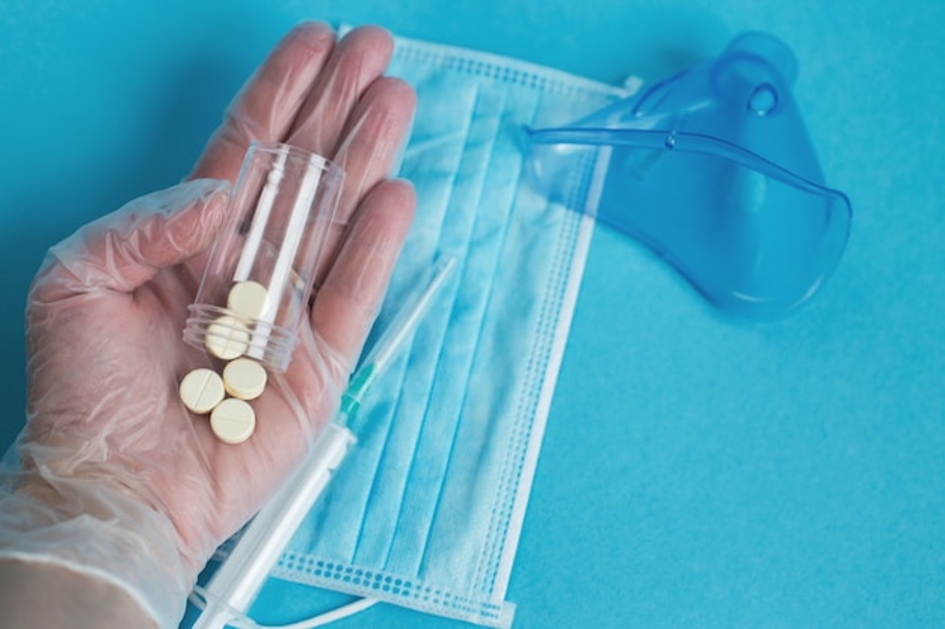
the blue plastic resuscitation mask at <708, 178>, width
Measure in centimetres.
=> around 7.5 centimetres
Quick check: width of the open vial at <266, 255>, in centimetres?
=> around 2.9 centimetres
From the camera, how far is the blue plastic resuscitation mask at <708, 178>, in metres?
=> around 0.446 metres
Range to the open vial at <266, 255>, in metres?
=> around 0.405 metres
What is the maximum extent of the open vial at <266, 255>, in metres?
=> around 0.063 metres
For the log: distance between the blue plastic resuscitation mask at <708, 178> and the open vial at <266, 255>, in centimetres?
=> around 14.1 centimetres
